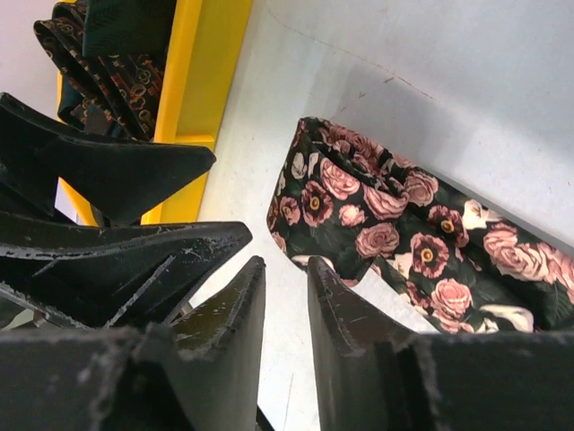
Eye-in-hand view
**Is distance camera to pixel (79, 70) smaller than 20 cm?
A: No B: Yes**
A

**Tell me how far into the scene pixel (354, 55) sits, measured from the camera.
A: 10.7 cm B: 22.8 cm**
B

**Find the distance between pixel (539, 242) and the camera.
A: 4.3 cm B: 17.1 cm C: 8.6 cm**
B

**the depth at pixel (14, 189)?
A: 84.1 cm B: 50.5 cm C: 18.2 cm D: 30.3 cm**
C

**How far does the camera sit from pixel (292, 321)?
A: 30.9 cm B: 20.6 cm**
A

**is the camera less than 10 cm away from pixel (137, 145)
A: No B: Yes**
A

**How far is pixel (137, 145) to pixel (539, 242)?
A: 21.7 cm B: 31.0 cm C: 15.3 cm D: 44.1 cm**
A

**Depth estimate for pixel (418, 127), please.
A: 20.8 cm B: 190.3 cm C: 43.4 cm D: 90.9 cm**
A

